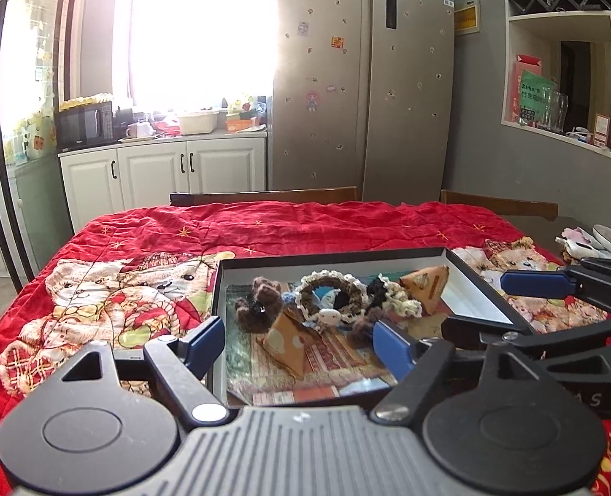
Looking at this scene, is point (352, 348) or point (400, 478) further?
point (352, 348)

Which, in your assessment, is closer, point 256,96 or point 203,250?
point 203,250

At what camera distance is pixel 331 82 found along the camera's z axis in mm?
1277

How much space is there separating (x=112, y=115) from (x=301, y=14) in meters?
1.213

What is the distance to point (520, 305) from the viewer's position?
0.356 m

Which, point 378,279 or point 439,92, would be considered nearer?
point 378,279

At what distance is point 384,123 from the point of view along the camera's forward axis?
1.396 metres

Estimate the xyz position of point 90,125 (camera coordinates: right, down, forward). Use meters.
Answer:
(-1.297, -0.742, 1.469)

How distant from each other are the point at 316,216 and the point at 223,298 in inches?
12.25

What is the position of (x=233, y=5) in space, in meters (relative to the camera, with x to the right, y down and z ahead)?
(-0.496, -1.676, 1.651)

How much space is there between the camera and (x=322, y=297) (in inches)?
13.33

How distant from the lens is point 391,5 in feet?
3.693

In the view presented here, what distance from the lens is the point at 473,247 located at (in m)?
0.510

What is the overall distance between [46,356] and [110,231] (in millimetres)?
330

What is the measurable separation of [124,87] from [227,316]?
7.249 feet

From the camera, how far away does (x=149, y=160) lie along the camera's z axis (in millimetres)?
1634

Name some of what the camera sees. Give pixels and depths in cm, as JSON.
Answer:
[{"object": "fridge", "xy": [360, 83], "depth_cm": 129.6}, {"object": "brown fuzzy clip", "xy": [259, 302], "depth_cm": 30.4}, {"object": "shallow black box", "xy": [326, 259], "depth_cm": 40.2}, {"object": "brown-and-cream crochet scrunchie", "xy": [332, 288], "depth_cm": 34.7}, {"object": "cream ruffled scrunchie", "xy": [398, 300], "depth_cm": 32.3}, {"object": "red bear-print quilt", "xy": [137, 268], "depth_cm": 41.6}]

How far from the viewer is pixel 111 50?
156.3 centimetres
